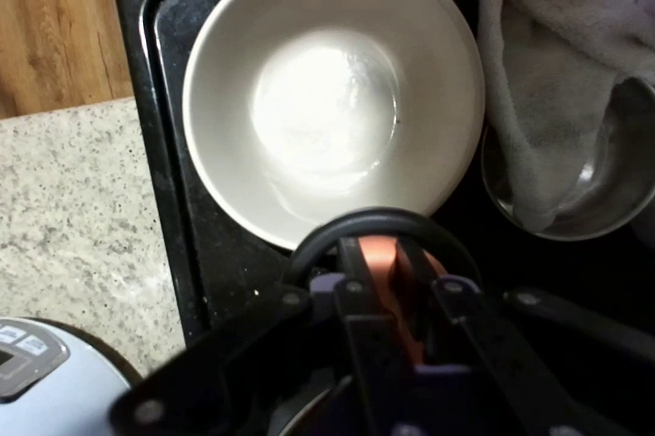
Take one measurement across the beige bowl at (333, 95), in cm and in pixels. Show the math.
Physical size ≈ 15.7 cm
Opposite edges: (184, 124), (481, 124)
Size in the image = 481 - 184 = 297 px
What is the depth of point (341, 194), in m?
0.306
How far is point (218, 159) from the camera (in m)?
0.260
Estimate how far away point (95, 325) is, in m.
0.414
